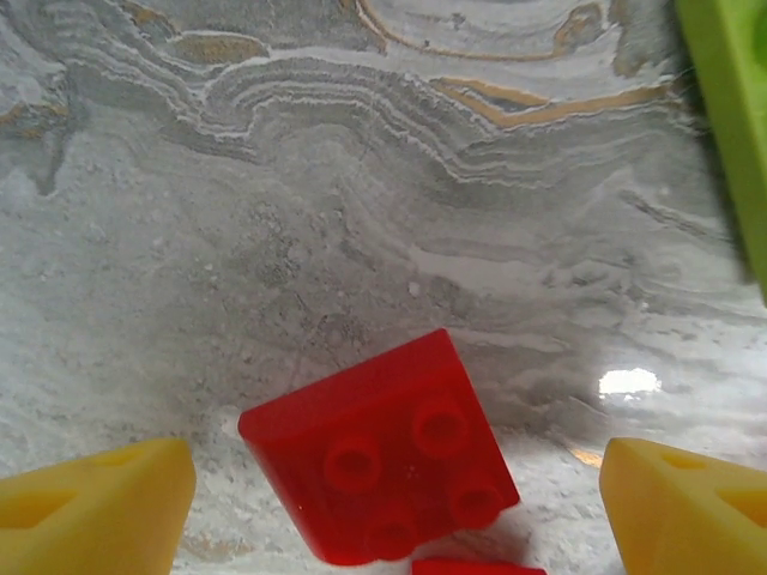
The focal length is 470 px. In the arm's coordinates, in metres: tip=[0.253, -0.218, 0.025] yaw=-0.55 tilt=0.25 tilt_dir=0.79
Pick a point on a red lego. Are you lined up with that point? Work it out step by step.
Red lego: pixel (381, 449)
Where the gripper would land: (396, 465)
Gap right in the picture: about -0.002 m
Gap up in the picture: about 0.008 m
Picture right, in the arm's axes = (cos(yaw), sin(yaw)) = (cos(-0.55), sin(-0.55)) = (0.853, -0.523)
Picture up, in the arm's axes = (-sin(yaw), cos(yaw)) = (0.523, 0.853)
Move = gap right * picture right + gap up * picture up = -0.002 * (0.853, -0.523) + 0.008 * (0.523, 0.853) = (0.002, 0.008) m
Goal = tip + move = (0.253, -0.218) + (0.002, 0.008) = (0.255, -0.210) m
Distance to move = sqrt(0.002^2 + 0.008^2) = 0.008 m
Lined up (within 0.02 m)? 0.008 < 0.02, so yes
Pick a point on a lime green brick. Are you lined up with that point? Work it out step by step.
Lime green brick: pixel (731, 120)
Where the gripper would land: (396, 465)
Gap right in the picture: about 0.059 m
Gap up in the picture: about 0.065 m
Picture right, in the arm's axes = (cos(yaw), sin(yaw)) = (cos(-0.55), sin(-0.55)) = (0.853, -0.523)
Picture up, in the arm's axes = (-sin(yaw), cos(yaw)) = (0.523, 0.853)
Move = gap right * picture right + gap up * picture up = 0.059 * (0.853, -0.523) + 0.065 * (0.523, 0.853) = (0.084, 0.025) m
Goal = tip + move = (0.253, -0.218) + (0.084, 0.025) = (0.337, -0.193) m
Distance to move = sqrt(0.084^2 + 0.025^2) = 0.088 m
Lined up (within 0.02 m)? 0.088 >= 0.02, so no
